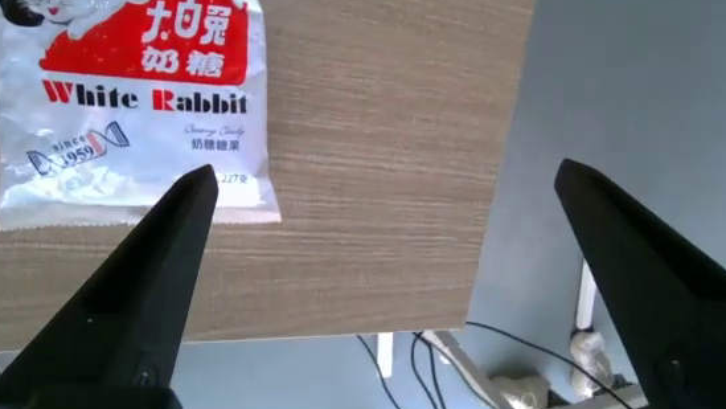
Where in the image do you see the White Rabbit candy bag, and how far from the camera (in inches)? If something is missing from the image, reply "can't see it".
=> <127, 81>, 7.4 inches
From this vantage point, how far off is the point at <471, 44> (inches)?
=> 10.6 inches
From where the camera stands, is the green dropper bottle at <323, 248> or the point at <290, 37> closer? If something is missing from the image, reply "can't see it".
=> can't see it
